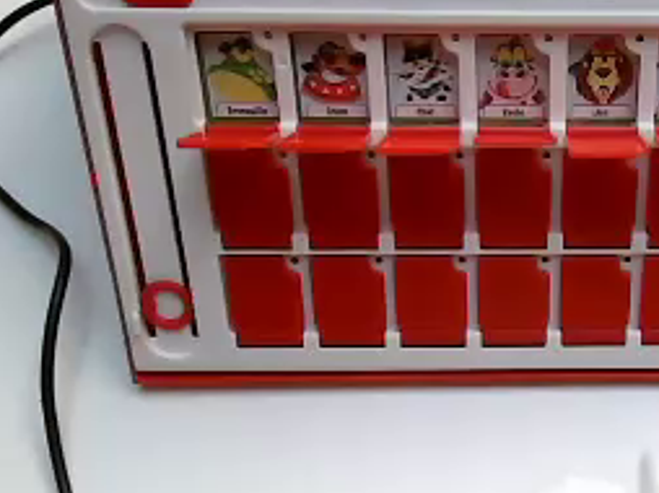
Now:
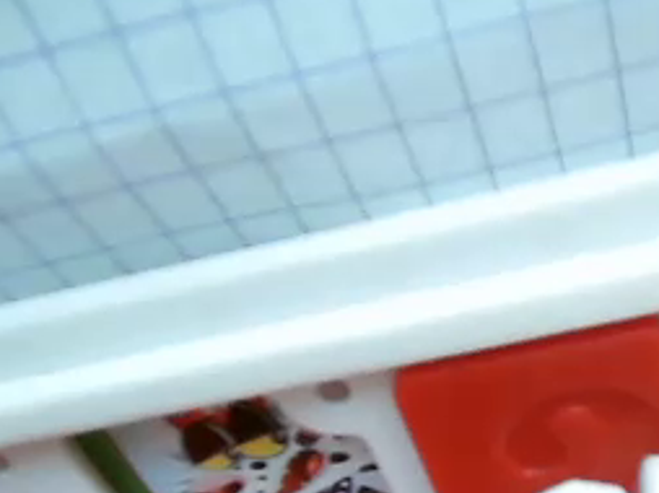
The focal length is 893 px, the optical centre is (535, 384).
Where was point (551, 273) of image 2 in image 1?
[516, 12]
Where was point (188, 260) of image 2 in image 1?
out of view
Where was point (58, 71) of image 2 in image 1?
out of view
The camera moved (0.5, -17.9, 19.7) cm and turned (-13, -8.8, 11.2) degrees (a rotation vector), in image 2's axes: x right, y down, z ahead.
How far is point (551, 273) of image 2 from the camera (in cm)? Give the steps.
In image 1: (516, 12)
Lens distortion: small
Without the rotation = (516, 12) rotated by (13, 8.8, -11.2) degrees = (556, -257)
Disparity in y = -257 − 273 = -530 px
Pixels from centre = -257 − 384 = -641 px
Depth = (focal length × move down − pixels from centre × move ahead) ÷ disparity = (893 × (-17.9) − (-641) × 19.7) ÷ (-530) = (-15984.7 − (-12627.7)) ÷ (-530) = -3357 ÷ (-530) = 6.3 cm
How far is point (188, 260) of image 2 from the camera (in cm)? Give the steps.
In image 1: out of view, so can't triangulate
Estimated depth ≈ 6.7 cm
